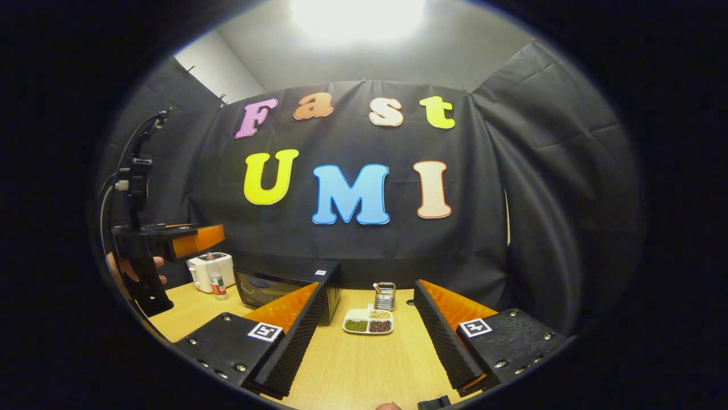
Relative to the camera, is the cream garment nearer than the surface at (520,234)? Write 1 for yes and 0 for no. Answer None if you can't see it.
None
